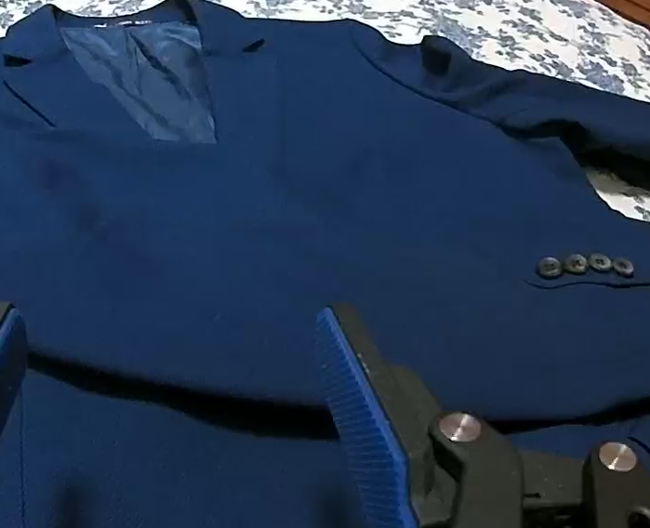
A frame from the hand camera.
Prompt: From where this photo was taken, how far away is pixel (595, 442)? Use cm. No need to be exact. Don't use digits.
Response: seventeen centimetres

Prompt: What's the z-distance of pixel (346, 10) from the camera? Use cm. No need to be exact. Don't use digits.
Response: fifty-four centimetres

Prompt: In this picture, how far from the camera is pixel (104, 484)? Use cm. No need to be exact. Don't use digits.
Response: thirteen centimetres

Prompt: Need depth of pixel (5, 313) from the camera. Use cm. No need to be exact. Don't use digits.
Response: ten centimetres

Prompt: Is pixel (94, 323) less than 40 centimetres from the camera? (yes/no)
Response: yes

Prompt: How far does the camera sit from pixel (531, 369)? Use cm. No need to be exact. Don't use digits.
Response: nineteen centimetres

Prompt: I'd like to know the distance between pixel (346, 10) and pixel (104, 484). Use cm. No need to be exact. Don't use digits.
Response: fifty-two centimetres

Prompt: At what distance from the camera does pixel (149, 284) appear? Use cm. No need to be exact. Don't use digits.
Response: nineteen centimetres

